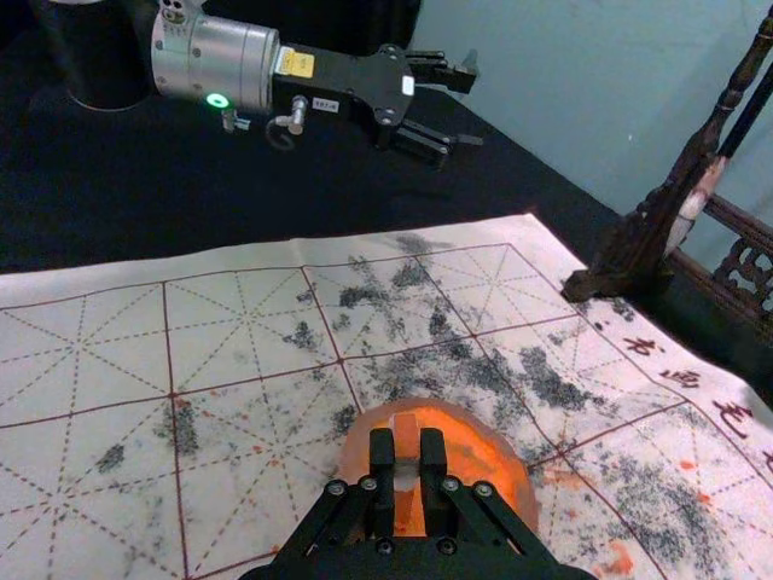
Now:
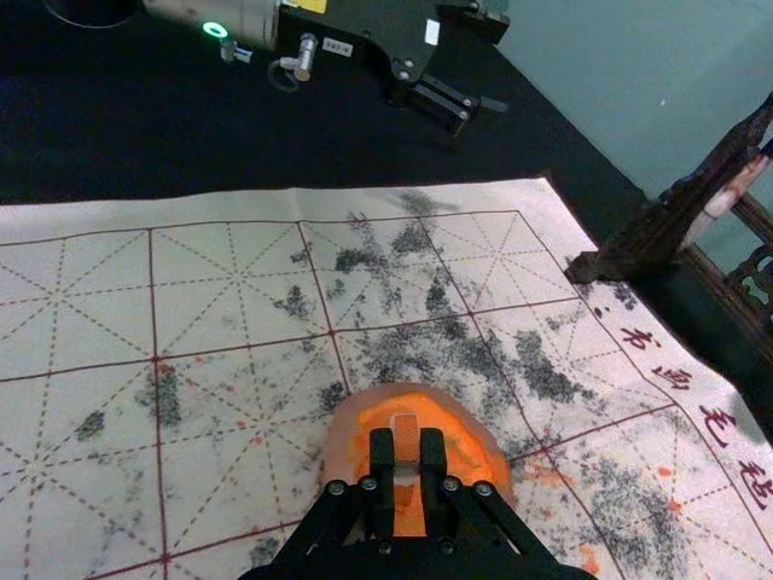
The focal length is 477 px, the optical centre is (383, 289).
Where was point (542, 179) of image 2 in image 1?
[529, 214]
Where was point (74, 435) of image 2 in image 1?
[95, 468]
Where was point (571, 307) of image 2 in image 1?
[572, 323]
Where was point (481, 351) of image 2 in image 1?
[487, 368]
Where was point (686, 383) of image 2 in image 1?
[696, 382]
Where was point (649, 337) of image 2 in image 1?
[652, 345]
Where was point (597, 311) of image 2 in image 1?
[597, 325]
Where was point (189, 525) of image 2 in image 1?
[209, 547]
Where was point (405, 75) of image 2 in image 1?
[387, 121]
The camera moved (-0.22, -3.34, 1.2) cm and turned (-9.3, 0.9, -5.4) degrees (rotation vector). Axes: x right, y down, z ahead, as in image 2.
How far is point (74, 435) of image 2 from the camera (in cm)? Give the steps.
Match in image 1: (95, 468)
Lens distortion: small
Without the rotation = (95, 468) rotated by (9.3, -0.9, 5.4) degrees = (85, 359)
Parallax in y = 359 - 435 = -76 px
Pixels from centre = 359 - 289 = 70 px
Depth = (focal length · move down - pixels from centre · move ahead) / parallax = (477 · (-3.34) - 70 · 1.2) / (-76) = (-1593.18 - 84) / (-76) = -1677.18 / (-76) = 22.1 cm
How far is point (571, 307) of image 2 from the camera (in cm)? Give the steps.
Match in image 1: (572, 323)
Lens distortion: small
Without the rotation = (572, 323) rotated by (9.3, -0.9, 5.4) degrees = (563, 263)
Parallax in y = 263 - 307 = -44 px
Pixels from centre = 263 - 289 = -26 px
Depth = (focal length · move down - pixels from centre · move ahead) / parallax = (477 · (-3.34) - (-26) · 1.2) / (-44) = (-1593.18 - (-31.2)) / (-44) = -1561.98 / (-44) = 35.5 cm
